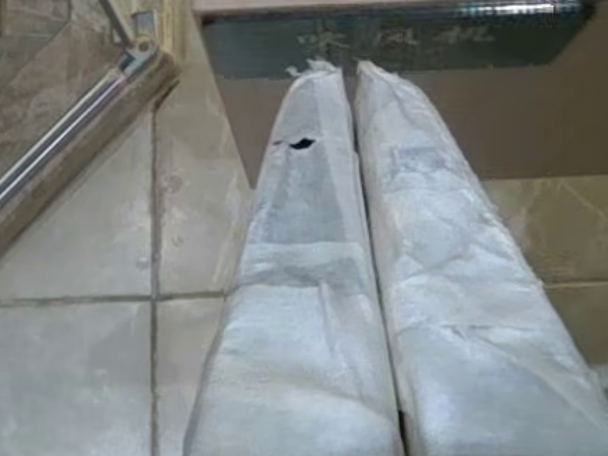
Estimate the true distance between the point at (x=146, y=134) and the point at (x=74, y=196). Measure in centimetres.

Looks like 6.7 cm.

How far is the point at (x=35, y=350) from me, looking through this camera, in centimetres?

About 61.2 cm.

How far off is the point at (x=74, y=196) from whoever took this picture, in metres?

Its depth is about 0.631 m.

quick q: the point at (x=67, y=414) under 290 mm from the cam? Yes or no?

No.

